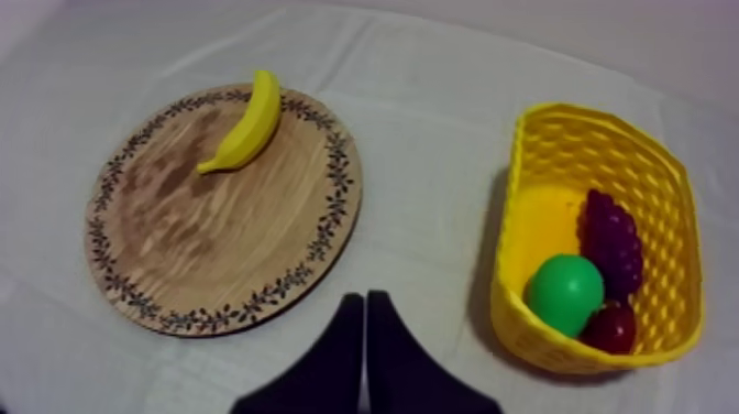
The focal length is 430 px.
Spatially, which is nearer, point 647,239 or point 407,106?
point 647,239

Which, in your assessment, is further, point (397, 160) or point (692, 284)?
point (397, 160)

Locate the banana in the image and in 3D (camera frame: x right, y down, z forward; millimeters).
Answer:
(244, 124), at (-142, -87, 420)

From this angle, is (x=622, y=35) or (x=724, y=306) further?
(x=622, y=35)

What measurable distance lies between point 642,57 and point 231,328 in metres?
0.637

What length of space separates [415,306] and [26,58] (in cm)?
84.6

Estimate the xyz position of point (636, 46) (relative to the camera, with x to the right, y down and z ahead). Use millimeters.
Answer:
(373, -238, 513)

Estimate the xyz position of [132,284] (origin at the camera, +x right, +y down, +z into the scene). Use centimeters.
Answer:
(-23.7, 7.2, 35.2)

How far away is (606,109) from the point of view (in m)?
0.502

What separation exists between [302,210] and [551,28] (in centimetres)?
44.0

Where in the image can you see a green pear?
(564, 293)

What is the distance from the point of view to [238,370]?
0.325 m

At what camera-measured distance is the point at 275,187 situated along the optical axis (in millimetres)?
418

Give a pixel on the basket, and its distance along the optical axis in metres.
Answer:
(529, 319), 0.246 metres

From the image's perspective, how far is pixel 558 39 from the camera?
0.555 meters

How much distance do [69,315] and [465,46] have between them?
1.925 ft

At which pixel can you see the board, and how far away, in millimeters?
(220, 242), 384 millimeters

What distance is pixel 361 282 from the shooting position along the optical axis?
1.218 ft

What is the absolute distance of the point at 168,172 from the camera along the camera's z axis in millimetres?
430

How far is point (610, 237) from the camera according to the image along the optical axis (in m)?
0.341

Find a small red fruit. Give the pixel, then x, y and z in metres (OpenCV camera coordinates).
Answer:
[611,327], at (0.191, 0.098, 0.308)

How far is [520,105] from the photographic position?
49.5 centimetres
